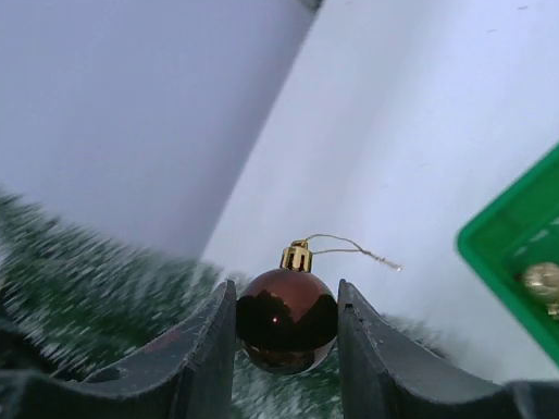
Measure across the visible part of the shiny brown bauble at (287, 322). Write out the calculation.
Actual size ≈ 3.5 cm
Edge pixels: (287, 269), (287, 374)
Size in pixels = 374 - 269 = 105 px
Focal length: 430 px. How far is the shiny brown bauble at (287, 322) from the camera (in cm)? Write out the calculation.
Distance = focal length · actual size / size in pixels = 430 · 3.5 / 105 = 14.3 cm
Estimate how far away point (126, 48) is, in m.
0.678
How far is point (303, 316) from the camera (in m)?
0.134
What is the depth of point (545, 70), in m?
0.448
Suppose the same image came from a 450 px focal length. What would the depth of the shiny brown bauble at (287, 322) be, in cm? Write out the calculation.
Distance = focal length · actual size / size in pixels = 450 · 3.5 / 105 = 15.0 cm
